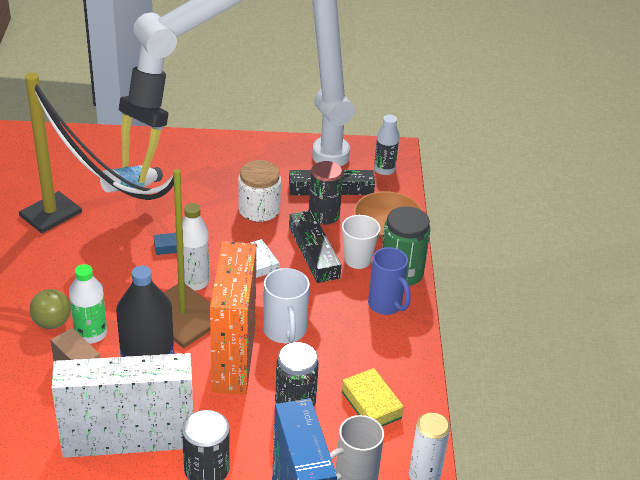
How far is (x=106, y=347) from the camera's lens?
2.023 m

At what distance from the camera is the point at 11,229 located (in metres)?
2.254

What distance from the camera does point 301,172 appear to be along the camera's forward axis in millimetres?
2386

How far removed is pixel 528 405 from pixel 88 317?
50.85 inches

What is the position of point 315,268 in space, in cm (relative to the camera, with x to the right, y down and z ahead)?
(-0.9, 5.6, 217.1)

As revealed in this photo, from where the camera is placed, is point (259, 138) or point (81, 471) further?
point (259, 138)

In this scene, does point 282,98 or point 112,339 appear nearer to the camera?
point 112,339

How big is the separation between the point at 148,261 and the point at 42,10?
2.282 metres

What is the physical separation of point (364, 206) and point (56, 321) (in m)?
0.687

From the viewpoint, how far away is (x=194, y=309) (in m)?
2.087

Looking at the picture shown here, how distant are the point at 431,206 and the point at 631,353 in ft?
2.525

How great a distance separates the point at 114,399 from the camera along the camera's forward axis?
1755 millimetres

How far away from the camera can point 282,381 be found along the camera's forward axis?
187.6 centimetres

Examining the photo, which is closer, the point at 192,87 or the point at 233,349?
the point at 233,349

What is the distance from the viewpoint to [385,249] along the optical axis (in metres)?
2.097

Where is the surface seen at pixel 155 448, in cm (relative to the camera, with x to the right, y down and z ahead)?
(-27.3, 34.5, 184.6)

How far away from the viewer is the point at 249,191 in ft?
7.408

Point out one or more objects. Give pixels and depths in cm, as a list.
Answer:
- sponge (372,397): 192.2 cm
- mug (285,312): 200.2 cm
